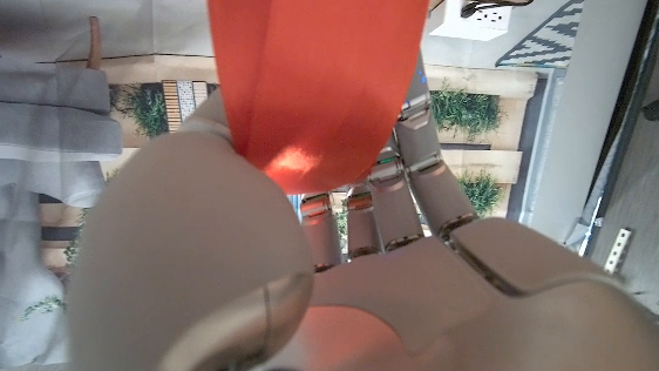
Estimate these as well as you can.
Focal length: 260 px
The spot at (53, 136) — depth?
57.4 cm.
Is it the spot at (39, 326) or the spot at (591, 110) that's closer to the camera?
The spot at (39, 326).
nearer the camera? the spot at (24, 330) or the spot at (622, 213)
The spot at (24, 330).
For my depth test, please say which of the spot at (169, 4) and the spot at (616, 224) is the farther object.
The spot at (616, 224).
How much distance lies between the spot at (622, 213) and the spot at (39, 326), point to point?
269.3 cm.
